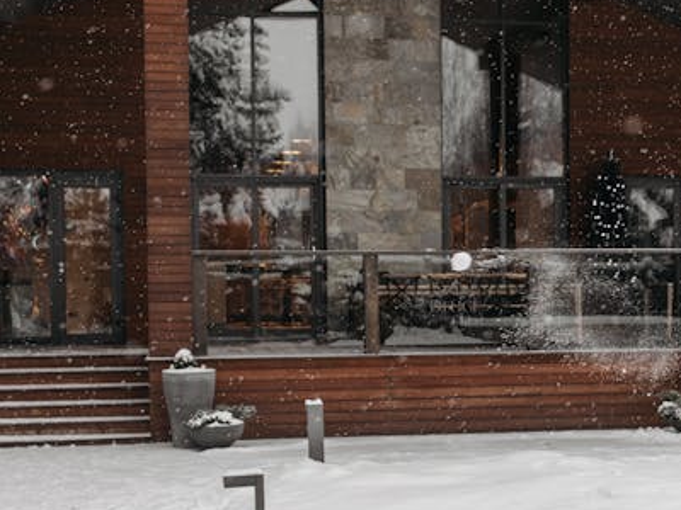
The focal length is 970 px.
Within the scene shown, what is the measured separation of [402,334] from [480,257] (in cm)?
121

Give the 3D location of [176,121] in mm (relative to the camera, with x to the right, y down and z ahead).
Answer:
(-1678, -1368, 10130)

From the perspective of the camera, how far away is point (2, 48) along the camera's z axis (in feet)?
45.7

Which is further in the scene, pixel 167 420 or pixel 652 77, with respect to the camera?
pixel 652 77

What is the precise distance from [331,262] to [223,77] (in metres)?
3.61

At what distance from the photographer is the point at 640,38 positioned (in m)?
14.6

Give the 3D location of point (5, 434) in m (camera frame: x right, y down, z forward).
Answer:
(-3.45, 1.86, 10.22)

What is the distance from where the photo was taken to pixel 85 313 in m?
13.9

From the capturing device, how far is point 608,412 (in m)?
10.4

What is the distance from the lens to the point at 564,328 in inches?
418

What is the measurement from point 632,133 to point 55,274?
8675 mm

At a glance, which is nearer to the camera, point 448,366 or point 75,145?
point 448,366

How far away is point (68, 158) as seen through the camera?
550 inches

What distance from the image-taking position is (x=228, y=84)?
45.5 feet

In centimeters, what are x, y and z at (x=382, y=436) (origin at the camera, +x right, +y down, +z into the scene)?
(44, 191, 1020)

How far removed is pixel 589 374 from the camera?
10.5 meters

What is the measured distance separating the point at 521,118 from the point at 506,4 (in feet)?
5.53

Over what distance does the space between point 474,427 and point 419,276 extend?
175 cm

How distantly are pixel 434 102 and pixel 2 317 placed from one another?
6.72m

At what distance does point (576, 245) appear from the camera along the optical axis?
1414 cm
